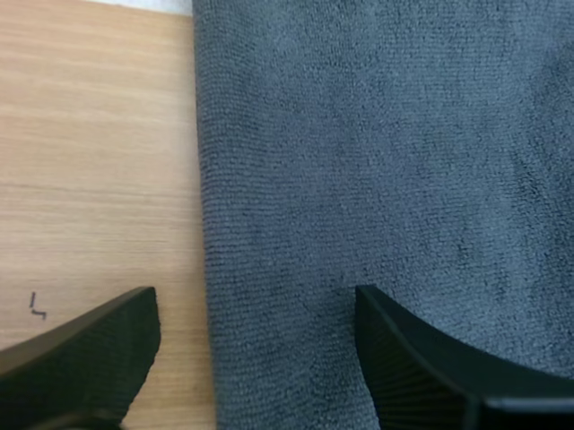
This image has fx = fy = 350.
The photo places point column 317, row 160 at a depth of 13.3cm.
The estimated distance from point column 63, row 270 to point column 317, row 160 is 9.6cm.
Taking depth into account, point column 165, row 168 and point column 256, row 122 are 3.9cm apart.
Point column 423, row 403 is at a depth of 6.7cm.
The distance from the camera to point column 404, row 163 is 14.4cm.
In this image, the depth of point column 63, row 270 is roughly 11.5cm.
Measured from the camera, point column 165, row 168 is 13.0cm away.
